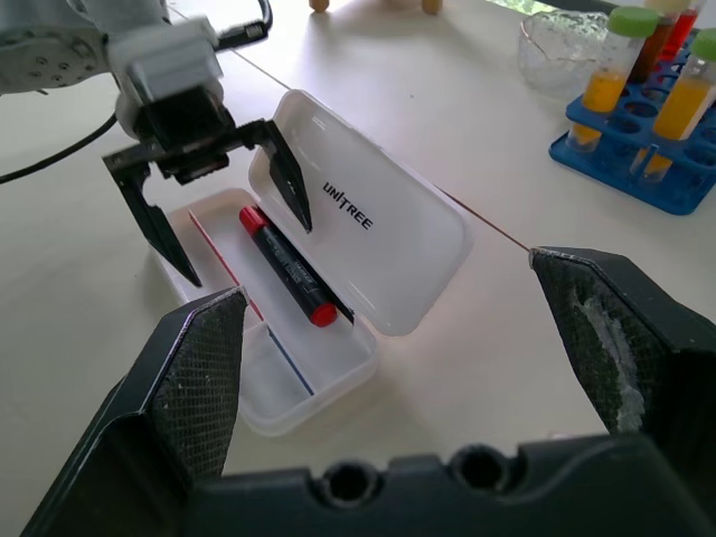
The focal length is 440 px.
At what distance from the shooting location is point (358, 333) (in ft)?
0.909

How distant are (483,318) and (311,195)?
14.4cm

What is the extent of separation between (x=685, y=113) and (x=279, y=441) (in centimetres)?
37.9

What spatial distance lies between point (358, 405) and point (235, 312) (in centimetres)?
16.5

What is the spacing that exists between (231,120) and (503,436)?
23.9cm

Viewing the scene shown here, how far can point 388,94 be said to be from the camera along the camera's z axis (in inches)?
19.07

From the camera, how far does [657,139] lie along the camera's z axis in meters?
0.357

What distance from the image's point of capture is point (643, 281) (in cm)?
7.1

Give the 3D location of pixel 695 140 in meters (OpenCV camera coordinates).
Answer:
(0.280, -0.104, 0.353)

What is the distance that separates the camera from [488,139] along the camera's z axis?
44.0 cm

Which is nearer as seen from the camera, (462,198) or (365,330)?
(365,330)

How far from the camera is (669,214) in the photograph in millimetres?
385

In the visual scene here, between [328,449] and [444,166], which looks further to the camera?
[444,166]

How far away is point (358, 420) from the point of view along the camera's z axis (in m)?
0.242

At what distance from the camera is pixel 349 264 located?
0.926 ft

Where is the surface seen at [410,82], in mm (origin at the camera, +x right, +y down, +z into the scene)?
(69, -214, 507)

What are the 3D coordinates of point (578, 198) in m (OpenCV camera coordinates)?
(0.205, -0.062, 0.392)

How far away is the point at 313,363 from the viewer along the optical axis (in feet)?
0.863

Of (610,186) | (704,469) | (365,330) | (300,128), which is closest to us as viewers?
(704,469)

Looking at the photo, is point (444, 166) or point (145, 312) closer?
point (145, 312)

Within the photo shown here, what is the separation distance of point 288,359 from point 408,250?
0.096 m

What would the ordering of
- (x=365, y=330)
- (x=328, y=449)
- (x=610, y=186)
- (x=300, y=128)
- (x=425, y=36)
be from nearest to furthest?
(x=328, y=449), (x=365, y=330), (x=300, y=128), (x=610, y=186), (x=425, y=36)

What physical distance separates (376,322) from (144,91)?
0.172 meters
